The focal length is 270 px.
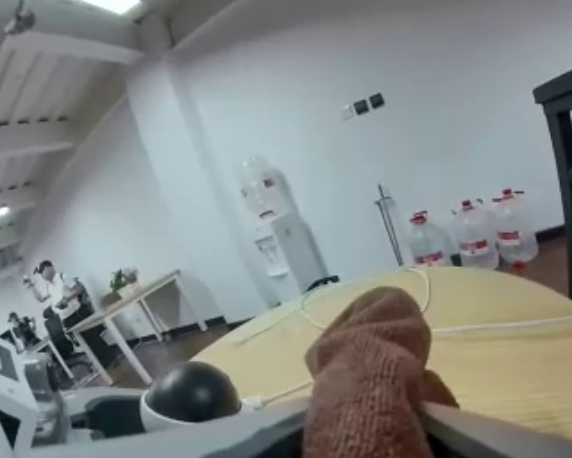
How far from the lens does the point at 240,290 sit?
2.281 m

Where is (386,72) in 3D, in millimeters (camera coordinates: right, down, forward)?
(606, -1054, 1613)

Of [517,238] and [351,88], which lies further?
[351,88]

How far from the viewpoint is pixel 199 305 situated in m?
2.789

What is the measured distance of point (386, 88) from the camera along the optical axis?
1.640 metres

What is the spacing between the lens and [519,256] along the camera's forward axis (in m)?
1.336

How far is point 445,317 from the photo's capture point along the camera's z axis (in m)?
0.252

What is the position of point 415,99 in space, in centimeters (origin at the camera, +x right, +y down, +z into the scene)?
(79.5, -87.8, 158.0)

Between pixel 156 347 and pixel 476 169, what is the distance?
357.5cm

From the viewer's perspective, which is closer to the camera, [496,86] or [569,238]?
[569,238]

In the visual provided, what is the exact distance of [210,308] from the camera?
9.006 ft

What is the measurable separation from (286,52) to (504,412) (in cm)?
220.7

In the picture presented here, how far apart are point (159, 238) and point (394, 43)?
259.6 cm

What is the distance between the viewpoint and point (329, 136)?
187.3 cm

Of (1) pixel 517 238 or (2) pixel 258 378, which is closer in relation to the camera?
(2) pixel 258 378

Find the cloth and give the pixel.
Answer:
[365, 426]

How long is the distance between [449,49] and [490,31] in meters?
0.310

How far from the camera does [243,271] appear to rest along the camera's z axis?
2.215m
